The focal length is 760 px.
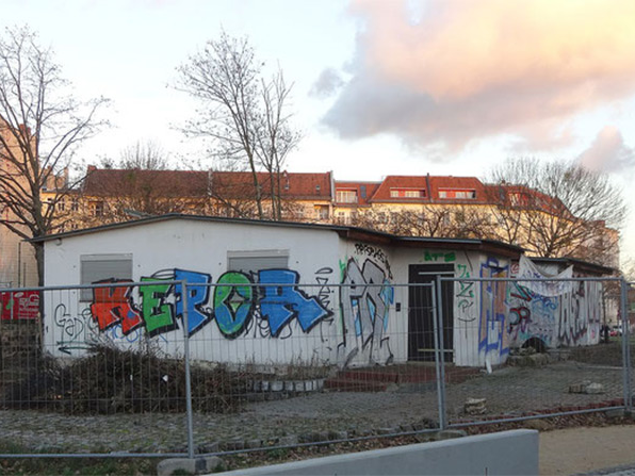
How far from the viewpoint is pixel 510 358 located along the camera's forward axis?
44.2 feet

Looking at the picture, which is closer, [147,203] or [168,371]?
[168,371]

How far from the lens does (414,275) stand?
1802 centimetres

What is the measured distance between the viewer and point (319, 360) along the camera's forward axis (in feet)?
29.9

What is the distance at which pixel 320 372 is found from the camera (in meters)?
9.12

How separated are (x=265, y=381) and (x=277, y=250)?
786 centimetres

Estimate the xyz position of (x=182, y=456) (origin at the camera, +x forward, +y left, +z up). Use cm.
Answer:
(779, 138, -223)

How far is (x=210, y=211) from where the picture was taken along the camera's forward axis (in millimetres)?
39125

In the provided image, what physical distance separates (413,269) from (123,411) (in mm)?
9930

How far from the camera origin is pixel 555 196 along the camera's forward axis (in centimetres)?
4334

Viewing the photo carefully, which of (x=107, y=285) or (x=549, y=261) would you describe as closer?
(x=107, y=285)

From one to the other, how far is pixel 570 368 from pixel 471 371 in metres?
1.72

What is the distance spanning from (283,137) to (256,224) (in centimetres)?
1944

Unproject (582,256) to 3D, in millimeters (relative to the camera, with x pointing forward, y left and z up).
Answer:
(42594, -14803, -1013)

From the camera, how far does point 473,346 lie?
11070mm

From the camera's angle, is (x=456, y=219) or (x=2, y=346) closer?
(x=2, y=346)

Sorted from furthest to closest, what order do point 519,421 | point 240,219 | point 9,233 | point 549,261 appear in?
point 9,233
point 549,261
point 240,219
point 519,421

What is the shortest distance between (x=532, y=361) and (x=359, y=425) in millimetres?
5250

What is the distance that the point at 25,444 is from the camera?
863 cm

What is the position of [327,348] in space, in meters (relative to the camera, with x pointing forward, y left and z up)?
(9.16, -0.12, -1.33)

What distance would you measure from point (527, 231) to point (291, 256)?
29.8 meters

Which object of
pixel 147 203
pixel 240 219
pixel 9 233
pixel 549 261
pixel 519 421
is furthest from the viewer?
pixel 9 233

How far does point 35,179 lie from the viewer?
94.4 ft
